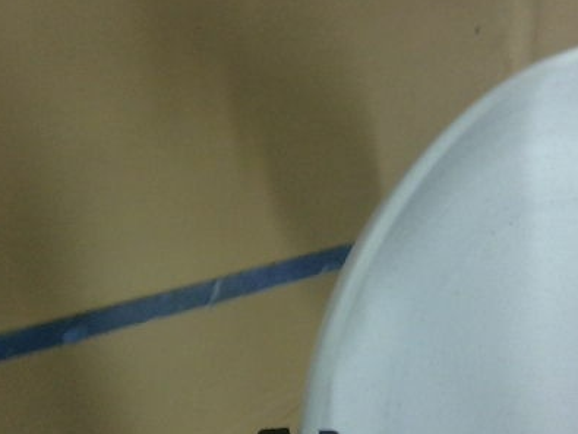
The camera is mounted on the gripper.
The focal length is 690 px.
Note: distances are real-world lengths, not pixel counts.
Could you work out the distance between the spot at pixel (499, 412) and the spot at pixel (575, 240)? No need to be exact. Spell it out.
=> fifty-four millimetres
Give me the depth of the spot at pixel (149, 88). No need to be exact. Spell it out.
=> two hundred forty-nine millimetres
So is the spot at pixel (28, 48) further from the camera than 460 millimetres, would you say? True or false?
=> false
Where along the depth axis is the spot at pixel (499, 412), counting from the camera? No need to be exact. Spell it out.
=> one hundred ninety-five millimetres
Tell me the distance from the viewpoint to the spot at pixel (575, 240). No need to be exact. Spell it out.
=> two hundred millimetres
